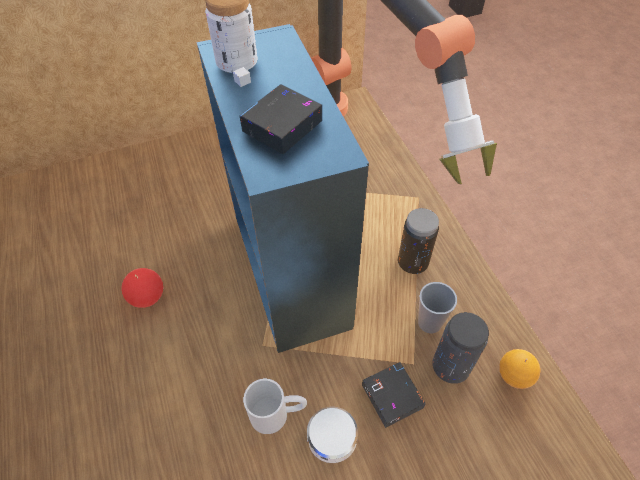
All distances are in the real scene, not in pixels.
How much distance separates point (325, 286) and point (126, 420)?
42.7 centimetres

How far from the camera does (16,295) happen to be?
3.482 feet

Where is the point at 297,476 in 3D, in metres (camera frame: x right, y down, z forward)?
(-0.037, 0.387, 0.851)

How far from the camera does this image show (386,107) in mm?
2412

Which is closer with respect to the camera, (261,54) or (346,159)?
(346,159)

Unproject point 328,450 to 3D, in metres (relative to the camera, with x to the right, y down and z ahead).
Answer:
(0.014, 0.341, 0.841)

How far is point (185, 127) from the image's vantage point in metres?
1.40

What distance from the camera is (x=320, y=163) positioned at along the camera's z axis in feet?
2.14

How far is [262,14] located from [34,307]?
82.1 centimetres

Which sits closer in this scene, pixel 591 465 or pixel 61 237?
pixel 591 465

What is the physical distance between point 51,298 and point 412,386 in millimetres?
736

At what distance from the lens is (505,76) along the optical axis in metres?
2.54

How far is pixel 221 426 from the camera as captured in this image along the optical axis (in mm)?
900

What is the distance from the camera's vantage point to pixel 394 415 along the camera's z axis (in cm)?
88.2

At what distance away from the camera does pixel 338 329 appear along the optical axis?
0.99 m

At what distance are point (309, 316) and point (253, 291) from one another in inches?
7.71

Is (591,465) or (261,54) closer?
(261,54)
